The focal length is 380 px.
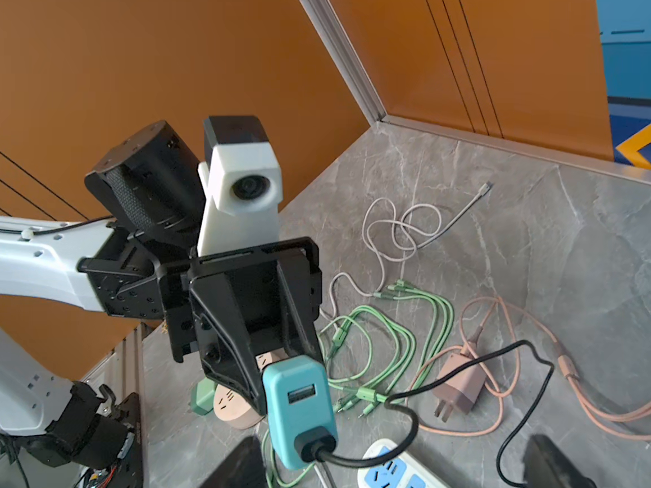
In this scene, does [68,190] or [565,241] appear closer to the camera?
[565,241]

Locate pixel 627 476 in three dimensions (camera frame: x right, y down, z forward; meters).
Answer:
(0.234, 0.169, 0.257)

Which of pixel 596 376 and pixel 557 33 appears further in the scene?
pixel 557 33

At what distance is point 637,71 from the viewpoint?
1.181 ft

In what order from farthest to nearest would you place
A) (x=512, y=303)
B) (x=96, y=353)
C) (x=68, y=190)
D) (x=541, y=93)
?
(x=96, y=353) → (x=68, y=190) → (x=541, y=93) → (x=512, y=303)

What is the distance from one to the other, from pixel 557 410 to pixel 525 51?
1.394 feet

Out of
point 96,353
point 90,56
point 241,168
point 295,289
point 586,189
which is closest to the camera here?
point 241,168

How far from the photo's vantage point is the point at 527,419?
1.066ft

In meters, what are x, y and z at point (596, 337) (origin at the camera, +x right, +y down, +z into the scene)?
(0.265, 0.086, 0.328)

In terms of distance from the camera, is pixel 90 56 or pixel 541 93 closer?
pixel 541 93

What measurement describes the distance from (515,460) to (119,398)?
2.387 ft

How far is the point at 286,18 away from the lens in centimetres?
84.5

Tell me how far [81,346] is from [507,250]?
2.943 feet

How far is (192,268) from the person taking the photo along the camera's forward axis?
24.8cm

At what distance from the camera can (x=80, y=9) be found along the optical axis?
0.734m

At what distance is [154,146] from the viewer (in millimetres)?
289

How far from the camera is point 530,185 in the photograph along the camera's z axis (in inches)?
19.64

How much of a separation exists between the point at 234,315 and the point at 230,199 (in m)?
0.060

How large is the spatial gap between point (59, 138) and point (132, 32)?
22.3cm

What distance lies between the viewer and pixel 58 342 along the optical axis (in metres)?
0.901

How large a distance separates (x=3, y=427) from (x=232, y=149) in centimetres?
54.7

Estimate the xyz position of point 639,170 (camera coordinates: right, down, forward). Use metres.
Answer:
(0.399, -0.088, 0.416)

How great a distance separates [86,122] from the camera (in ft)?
2.588
